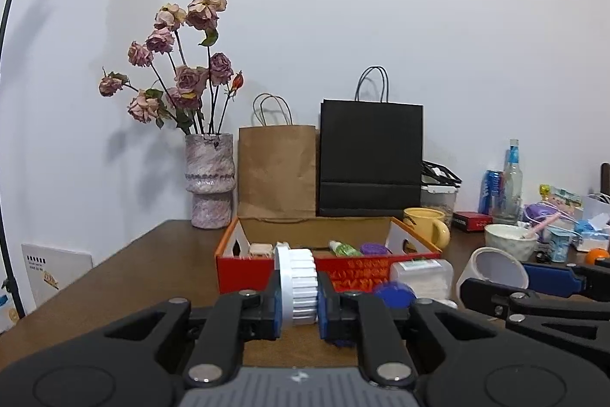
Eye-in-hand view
The move from the white ribbed cap at <296, 266> to the red cardboard box at <349, 272> in camera left/right, up/down and forward/back is 6.8 cm to the right, 7.1 cm down and 29.4 cm forward.
Compared with the red cardboard box at <349, 272>, the black paper bag at <371, 144> is, in distance from the camera, farther.
The way the black paper bag at <371, 144> must go, vertically in the frame, to land at the red cardboard box at <349, 272> is down.
